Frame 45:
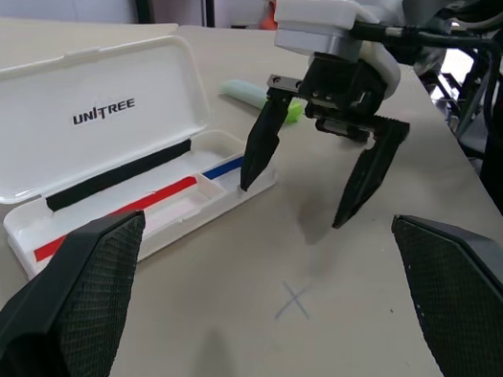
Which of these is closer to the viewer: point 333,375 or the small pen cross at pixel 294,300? Looking at point 333,375 and the small pen cross at pixel 294,300, what sits nearer the lens is point 333,375.
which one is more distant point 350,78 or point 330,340 When point 350,78 and point 330,340 are compared by camera distance, the farther is point 350,78.
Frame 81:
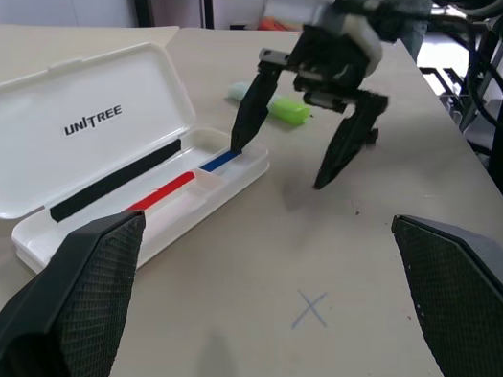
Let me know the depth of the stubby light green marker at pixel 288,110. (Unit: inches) Relative to the camera, the stubby light green marker at pixel 288,110 sits at a depth of 15.3 inches.
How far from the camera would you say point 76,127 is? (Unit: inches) Along the camera's viewing axis, point 76,127 is 10.6 inches out.
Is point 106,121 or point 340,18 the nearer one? Comparing point 106,121 and point 340,18, the smaller distance from the camera belongs to point 340,18.
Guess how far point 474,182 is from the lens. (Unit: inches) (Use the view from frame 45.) The distance between the lens and point 474,182 is 12.5 inches.
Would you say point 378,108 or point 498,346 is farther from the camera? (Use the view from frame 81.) Looking at point 378,108 and point 498,346, the one further back is point 378,108.
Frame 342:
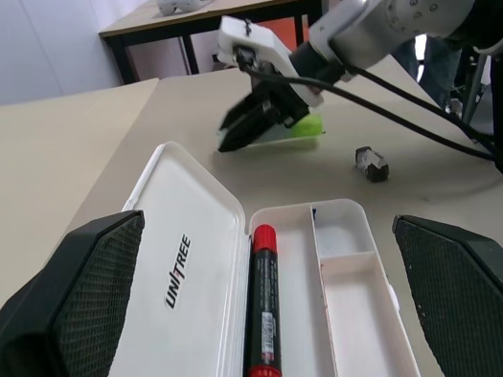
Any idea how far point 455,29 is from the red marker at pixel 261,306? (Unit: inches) The direct distance between point 455,29 and the red marker at pixel 261,306 works out to 9.9 inches.
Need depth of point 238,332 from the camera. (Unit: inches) In camera coordinates, point 238,332 has a depth of 8.1 inches.
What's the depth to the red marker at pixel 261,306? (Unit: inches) The distance from the camera to the red marker at pixel 261,306 is 8.3 inches.
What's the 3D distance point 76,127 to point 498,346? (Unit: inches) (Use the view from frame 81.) Measured point to point, point 76,127 and point 498,346 are 10.9 inches apart.
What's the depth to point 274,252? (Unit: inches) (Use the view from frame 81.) In camera coordinates, point 274,252 has a depth of 9.3 inches.
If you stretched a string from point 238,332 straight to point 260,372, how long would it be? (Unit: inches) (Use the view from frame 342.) Point 260,372 lies at a distance from point 238,332 of about 1.2 inches.
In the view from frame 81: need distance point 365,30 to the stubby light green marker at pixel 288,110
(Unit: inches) Point 365,30 and the stubby light green marker at pixel 288,110 sit about 5.9 inches from each other.
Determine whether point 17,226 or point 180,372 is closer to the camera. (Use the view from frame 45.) Weighing point 17,226 against point 180,372 for camera distance, the nearer is point 180,372.
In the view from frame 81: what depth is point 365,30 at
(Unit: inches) Relative to the camera, point 365,30 sits at a depth of 9.6 inches.
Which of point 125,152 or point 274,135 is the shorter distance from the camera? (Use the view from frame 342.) For point 125,152 versus point 274,135, closer to the camera is point 274,135.
